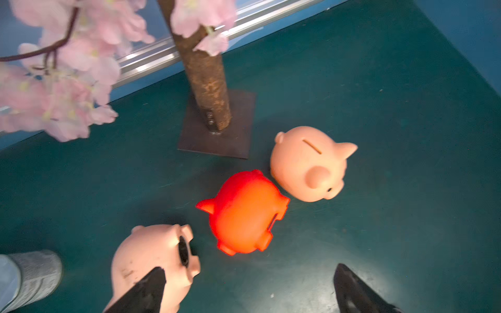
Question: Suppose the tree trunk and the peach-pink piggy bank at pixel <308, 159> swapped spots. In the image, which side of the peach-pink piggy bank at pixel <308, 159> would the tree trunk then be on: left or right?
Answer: right

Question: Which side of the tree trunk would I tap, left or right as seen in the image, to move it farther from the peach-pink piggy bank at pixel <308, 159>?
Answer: right

